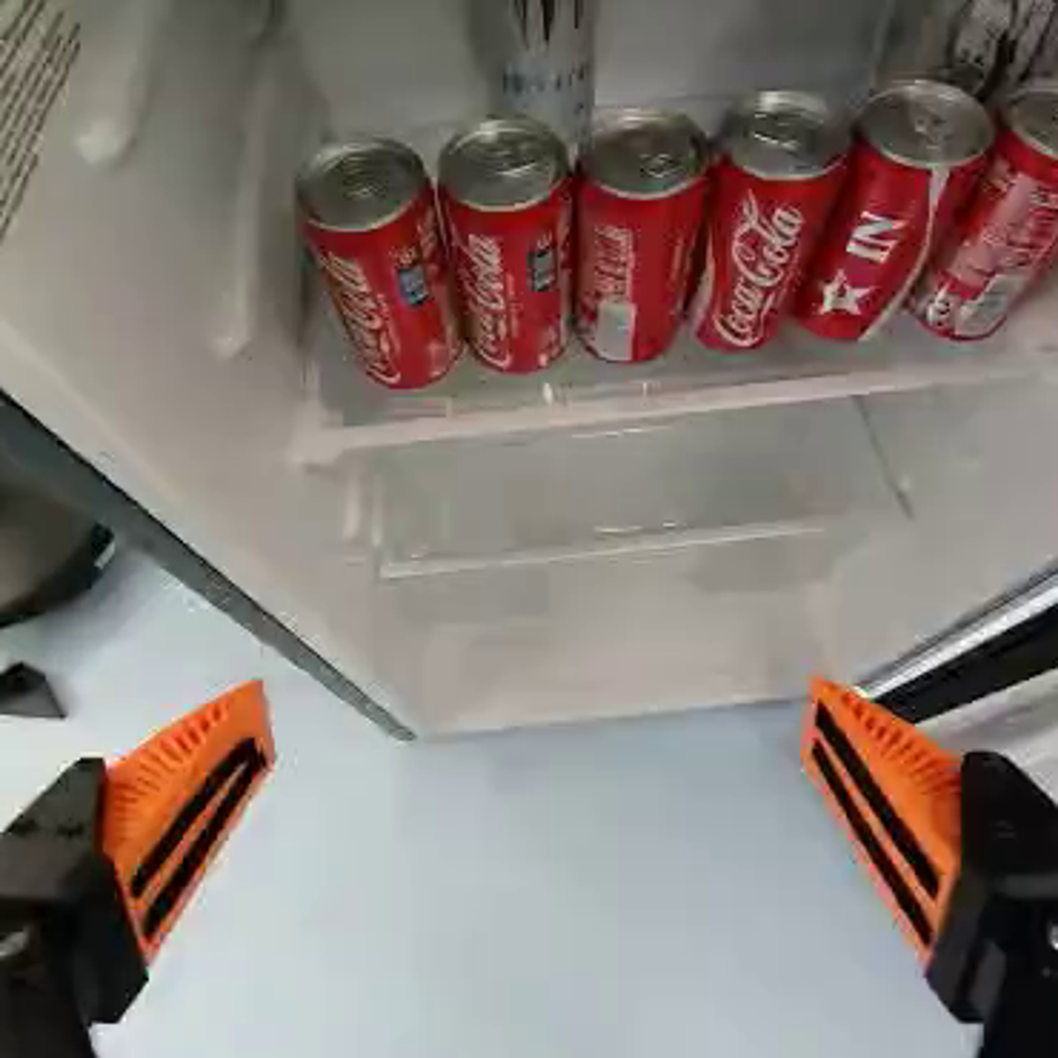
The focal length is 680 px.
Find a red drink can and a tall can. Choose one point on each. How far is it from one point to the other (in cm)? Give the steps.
Red drink can: pixel (639, 155), depth ≈ 27.7 cm
Tall can: pixel (779, 170), depth ≈ 27.1 cm
Offset in the image plane ≈ 5.6 cm
Depth offset = 27.7 - 27.1 = 0.6 cm
Straight-line distance = √(offset in the image plane² + depth offset²) = √(5.6² + 0.6²) = 5.6 cm
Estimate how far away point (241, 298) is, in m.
0.286
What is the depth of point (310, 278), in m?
0.382
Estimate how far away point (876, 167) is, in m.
0.276
